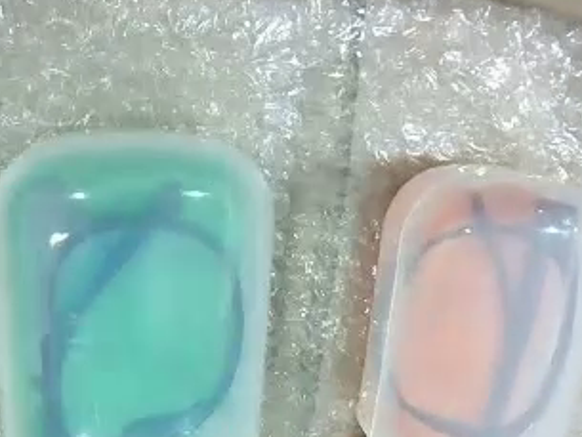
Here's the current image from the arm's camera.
**Question:** How far back from the lens is the pink case at x=491, y=369 (millimeters)?
**Answer:** ~176 mm

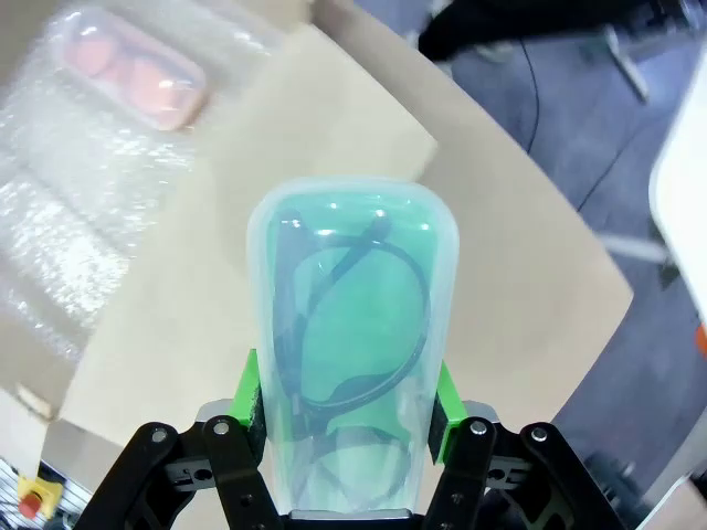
**Question:** How far back from the lens is the spot at x=589, y=219 (millimeters)?
**Answer:** ~1302 mm

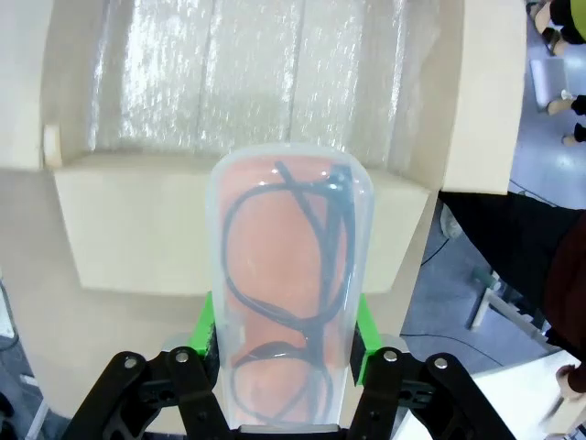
**Question:** How far back from the lens is the spot at x=177, y=318 (millimeters)?
**Answer:** ~398 mm

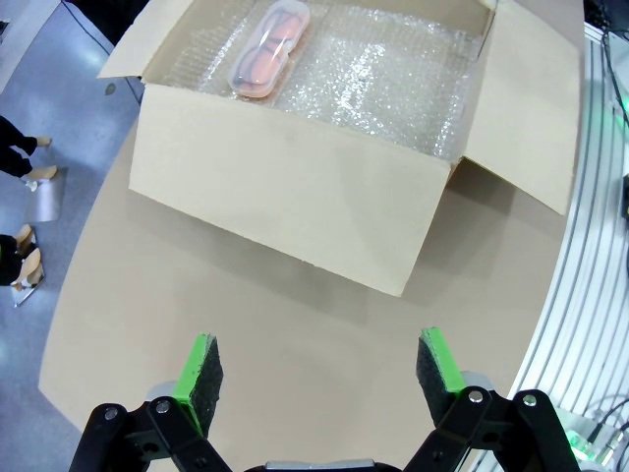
**Question:** How far back from the lens is the spot at x=425, y=432 (millimeters)?
**Answer:** ~336 mm

